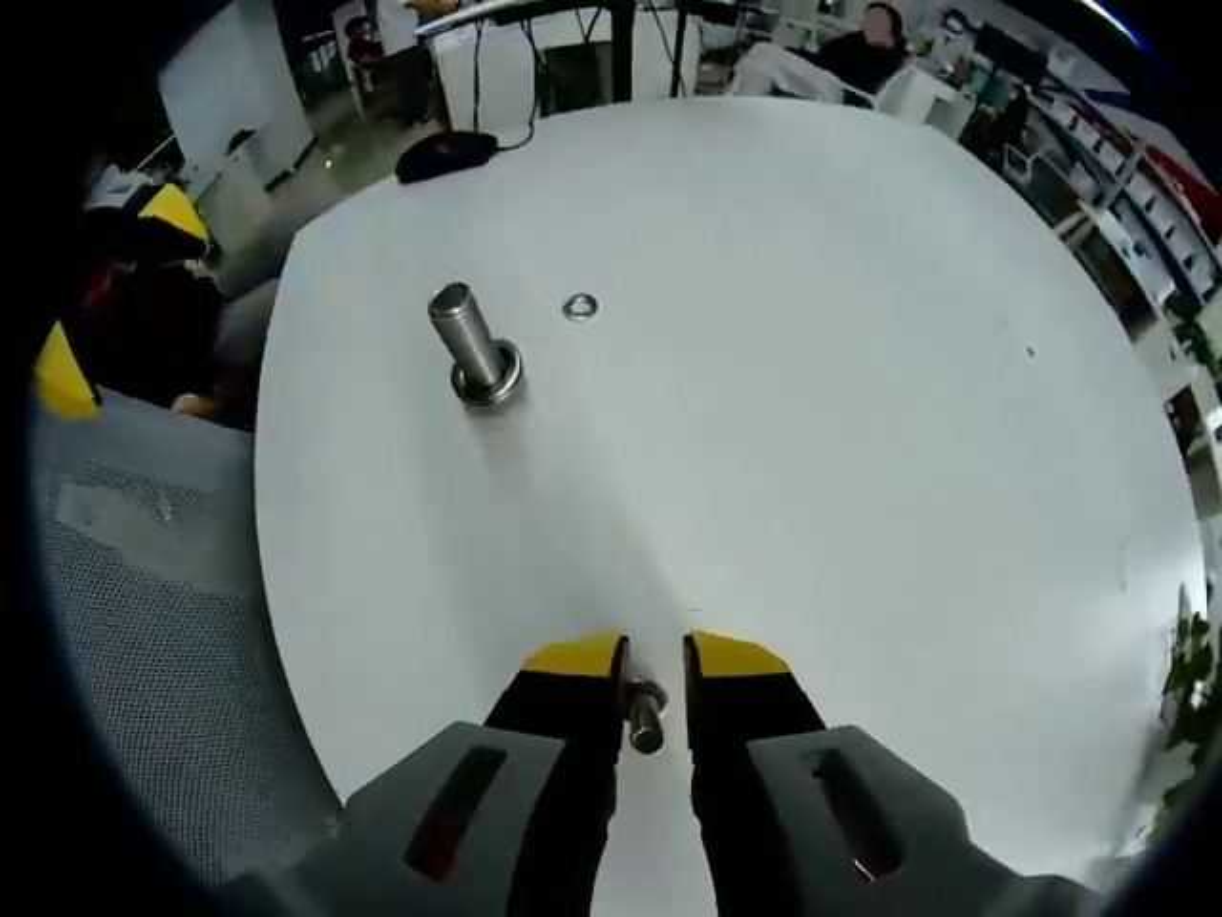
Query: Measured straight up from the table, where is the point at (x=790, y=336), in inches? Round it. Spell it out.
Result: Zero inches
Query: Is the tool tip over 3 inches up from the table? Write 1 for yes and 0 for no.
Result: 0
